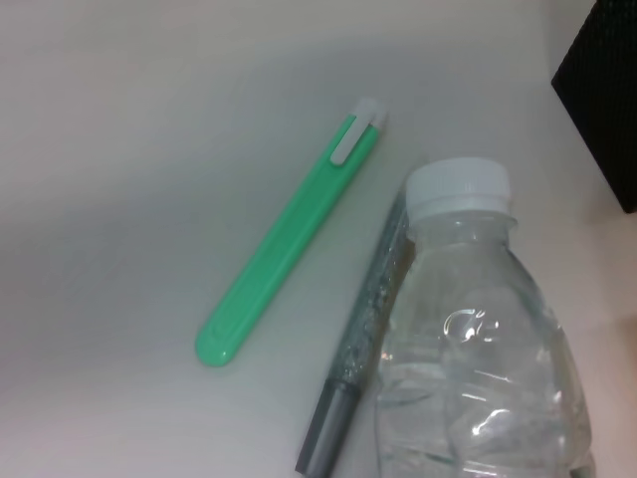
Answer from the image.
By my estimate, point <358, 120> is 25.9 centimetres from the camera.
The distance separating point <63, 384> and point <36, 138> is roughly 10.8 centimetres.
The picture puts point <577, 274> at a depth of 24.5 centimetres.
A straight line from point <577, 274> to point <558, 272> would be 0.8 centimetres long.
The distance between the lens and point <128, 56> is 27.9 centimetres.
